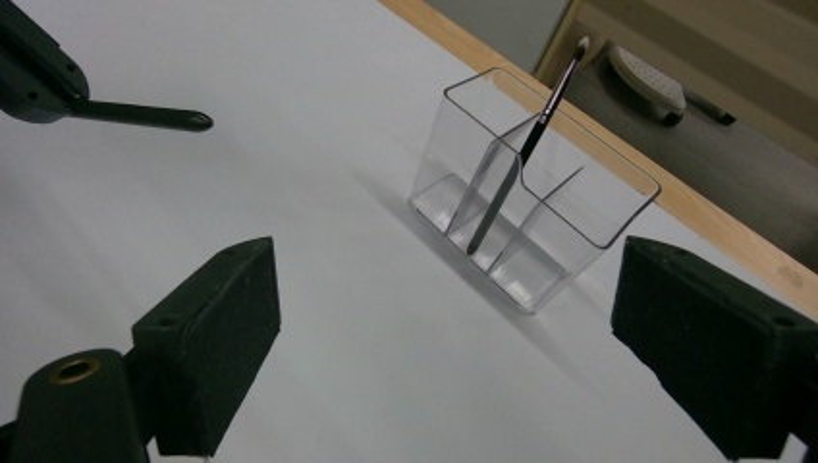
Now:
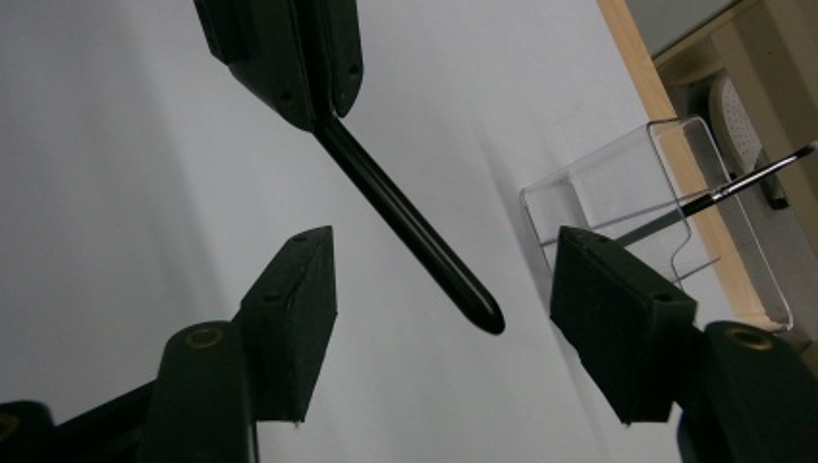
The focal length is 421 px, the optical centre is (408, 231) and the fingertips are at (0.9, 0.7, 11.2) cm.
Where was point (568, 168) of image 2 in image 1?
[430, 154]
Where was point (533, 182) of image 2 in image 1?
[412, 186]
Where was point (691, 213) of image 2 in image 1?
[530, 150]
